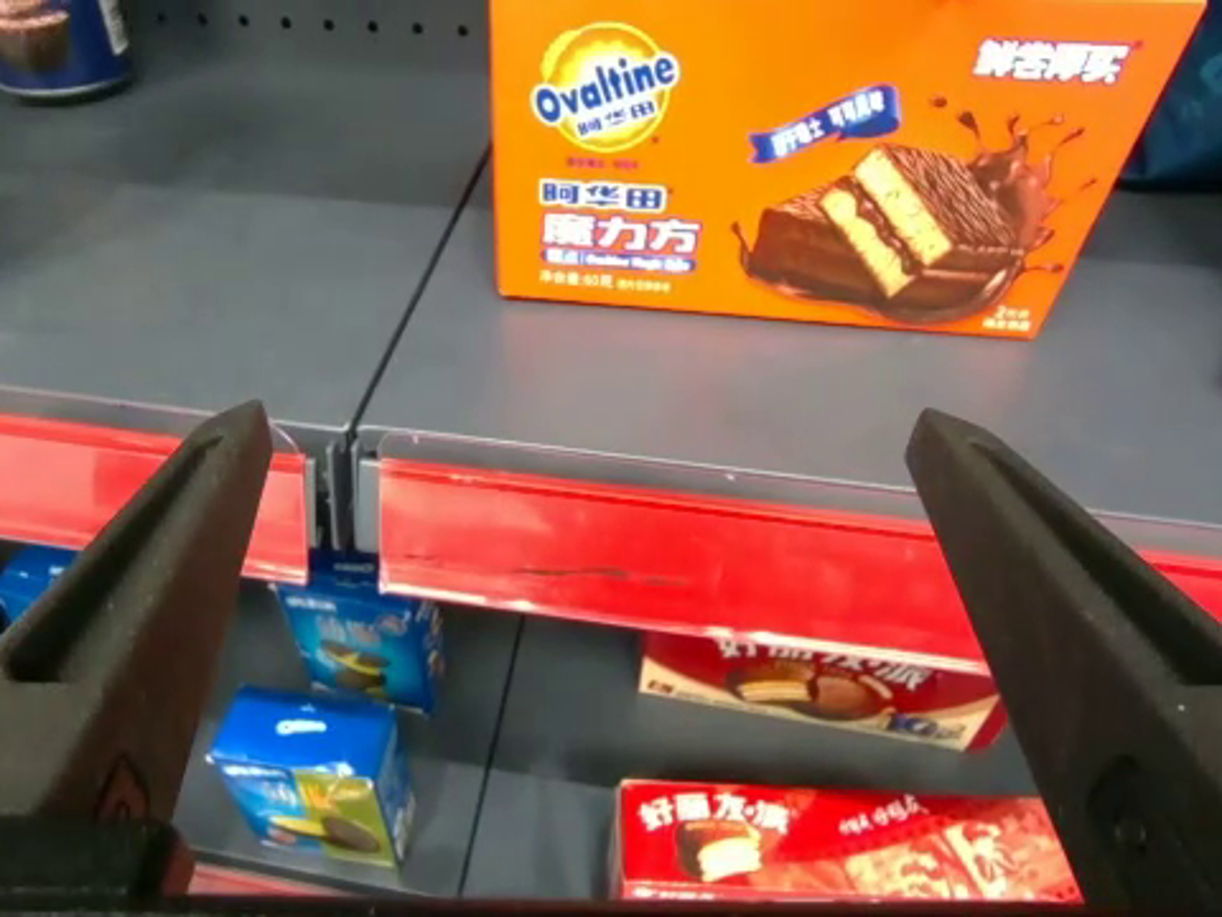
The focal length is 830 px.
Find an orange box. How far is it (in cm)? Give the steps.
Position in the image: (846, 154)
Endpoints: (495, 169), (1118, 169)
Size in the image = 1118 - 495 = 623 px
True size: about 18.6 cm
Depth = focal length * true size / size in the image = 830 * 18.6 / 623 = 24.8 cm
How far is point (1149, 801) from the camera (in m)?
0.074
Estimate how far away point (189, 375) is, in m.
0.264
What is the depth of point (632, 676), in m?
0.667
